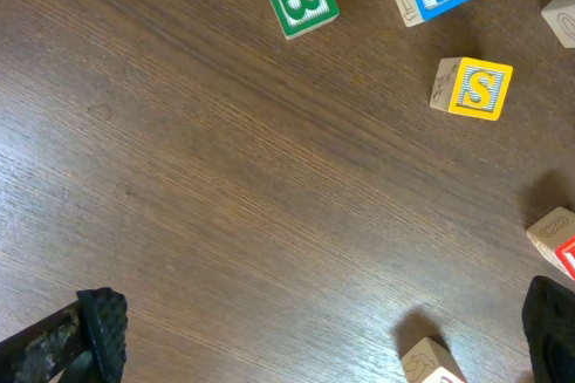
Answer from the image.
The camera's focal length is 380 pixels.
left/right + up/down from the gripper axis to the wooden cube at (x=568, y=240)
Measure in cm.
right: 16.0 centimeters and down: 6.9 centimeters
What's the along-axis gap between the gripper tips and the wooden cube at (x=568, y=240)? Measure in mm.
122 millimeters
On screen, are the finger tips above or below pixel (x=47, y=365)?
above
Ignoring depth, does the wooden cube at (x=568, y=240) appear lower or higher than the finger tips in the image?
higher
